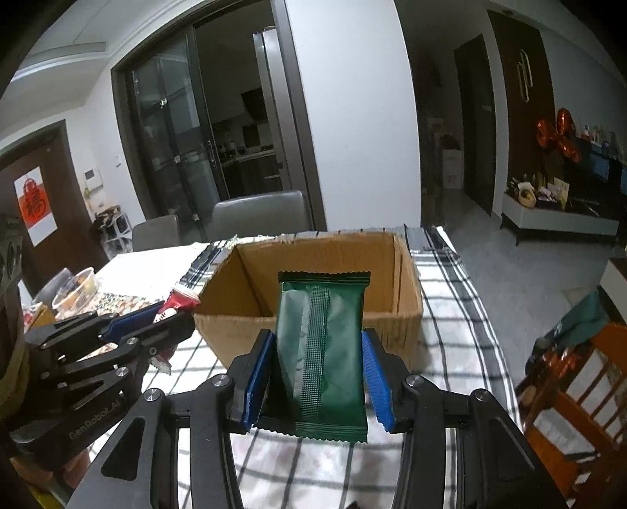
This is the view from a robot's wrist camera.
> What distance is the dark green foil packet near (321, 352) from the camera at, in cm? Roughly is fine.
I'd estimate 11 cm.
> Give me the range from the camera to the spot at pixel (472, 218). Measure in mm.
It's roughly 1982 mm from the lens.
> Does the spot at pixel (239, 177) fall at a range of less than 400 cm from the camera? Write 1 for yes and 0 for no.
1
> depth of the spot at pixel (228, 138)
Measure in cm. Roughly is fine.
That's 297 cm.
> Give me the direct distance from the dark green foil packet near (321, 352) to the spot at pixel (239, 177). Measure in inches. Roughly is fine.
I'd say 134 in.
